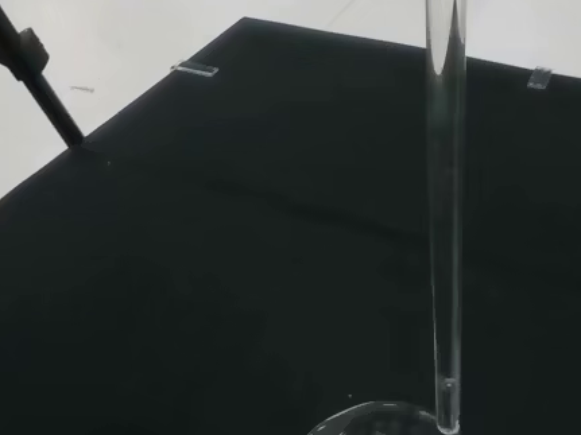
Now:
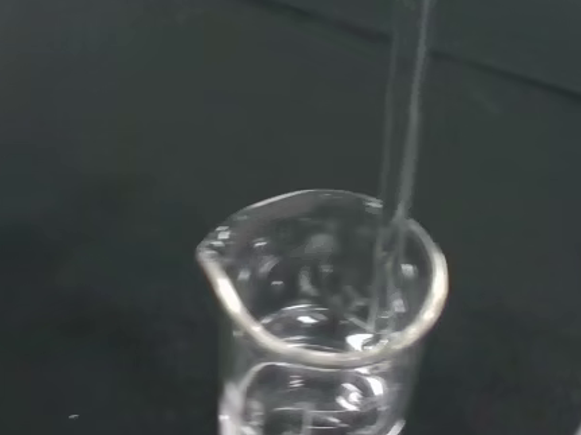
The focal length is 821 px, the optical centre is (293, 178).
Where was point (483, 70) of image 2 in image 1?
[480, 262]
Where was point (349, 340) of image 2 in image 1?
out of view
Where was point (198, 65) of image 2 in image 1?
[246, 270]
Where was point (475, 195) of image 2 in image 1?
[486, 376]
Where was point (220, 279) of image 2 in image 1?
out of view
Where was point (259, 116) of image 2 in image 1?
[302, 314]
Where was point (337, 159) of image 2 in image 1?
[370, 349]
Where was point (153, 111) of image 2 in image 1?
[214, 314]
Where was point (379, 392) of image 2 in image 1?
out of view
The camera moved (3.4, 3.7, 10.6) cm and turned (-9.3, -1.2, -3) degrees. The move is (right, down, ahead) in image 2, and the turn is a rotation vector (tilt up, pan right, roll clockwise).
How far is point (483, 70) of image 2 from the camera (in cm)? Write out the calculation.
Match in image 1: (480, 262)
Lens distortion: small
With the camera's turn undone = (480, 262) rotated by (9.3, 1.2, 3) degrees = (496, 139)
Shift in y = 139 - 70 = 69 px
Pixels from centre = 139 - 178 = -39 px
Depth = (focal length * move down - pixels from centre * move ahead) / shift = (821 * 3.7 - (-39) * 10.6) / 69 = (3037.7 - (-413.4)) / 69 = 3451.1 / 69 = 50.0 cm
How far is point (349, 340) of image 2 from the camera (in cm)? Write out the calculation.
Match in image 1: out of view, so can't triangulate
Estimated depth ≈ 29.6 cm
